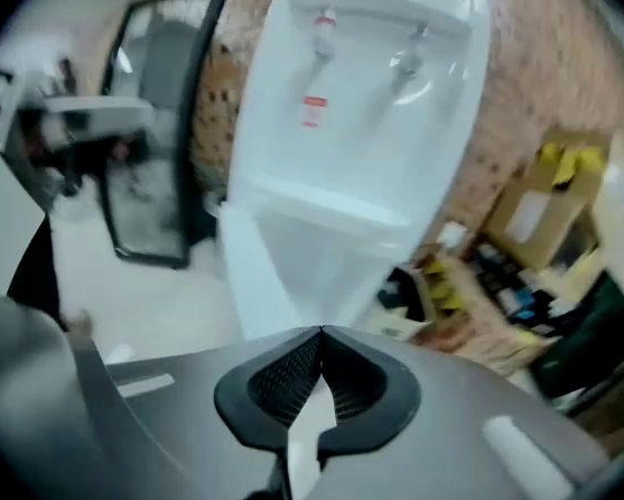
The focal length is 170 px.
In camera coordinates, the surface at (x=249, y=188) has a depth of 0.223 meters.
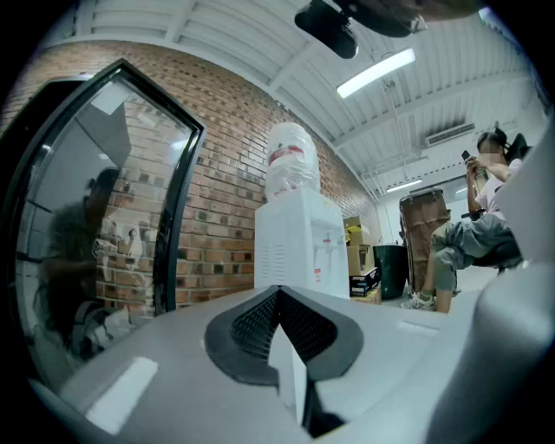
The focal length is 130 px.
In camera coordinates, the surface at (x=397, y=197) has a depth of 3.758 meters.
